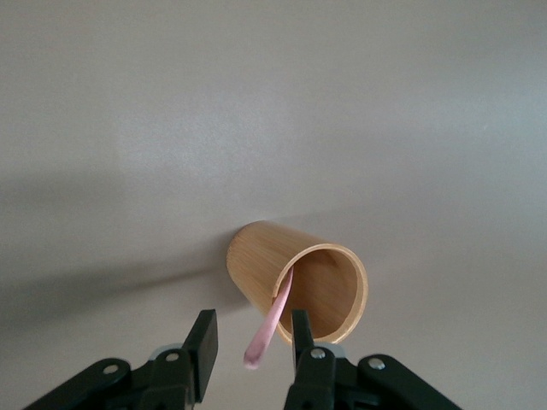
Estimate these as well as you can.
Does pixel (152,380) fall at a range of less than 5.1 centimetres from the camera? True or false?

False

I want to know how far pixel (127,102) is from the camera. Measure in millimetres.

~291 millimetres

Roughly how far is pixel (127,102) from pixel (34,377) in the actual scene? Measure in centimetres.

~25.7 centimetres

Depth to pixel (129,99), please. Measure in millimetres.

~291 millimetres

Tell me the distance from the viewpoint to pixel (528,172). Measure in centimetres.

~50.9 centimetres

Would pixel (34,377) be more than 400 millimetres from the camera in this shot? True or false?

False

